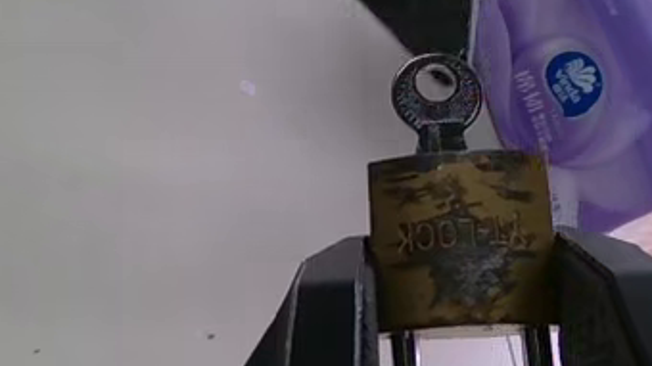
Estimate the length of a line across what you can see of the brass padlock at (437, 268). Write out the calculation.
True size ≈ 2.2 cm
Endpoints: (377, 270), (547, 265)
Apparent size = √((547 - 377)² + (270 - 265)²) = 170 px
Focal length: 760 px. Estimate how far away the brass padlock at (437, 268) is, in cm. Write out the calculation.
Distance = focal length × true size / apparent size = 760 × 2.2 / 170 = 9.8 cm
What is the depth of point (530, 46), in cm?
29.6
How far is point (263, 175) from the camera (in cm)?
24.2
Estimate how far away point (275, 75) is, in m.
0.261
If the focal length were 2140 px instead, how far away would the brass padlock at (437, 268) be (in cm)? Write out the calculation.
Distance = focal length × true size / apparent size = 2140 × 2.2 / 170 = 27.7 cm
